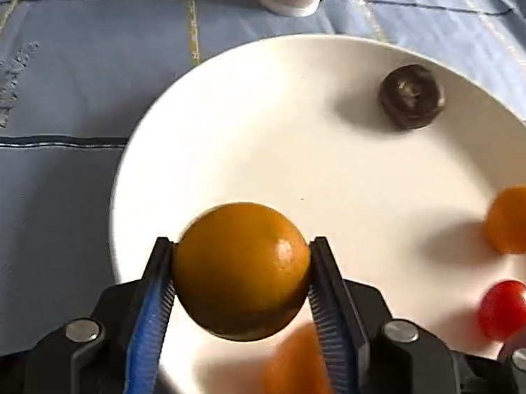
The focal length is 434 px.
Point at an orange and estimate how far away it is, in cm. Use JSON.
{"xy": [242, 271], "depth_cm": 9.9}
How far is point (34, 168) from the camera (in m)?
0.22
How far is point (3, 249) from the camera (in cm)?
18.5
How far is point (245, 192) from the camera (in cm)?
21.9
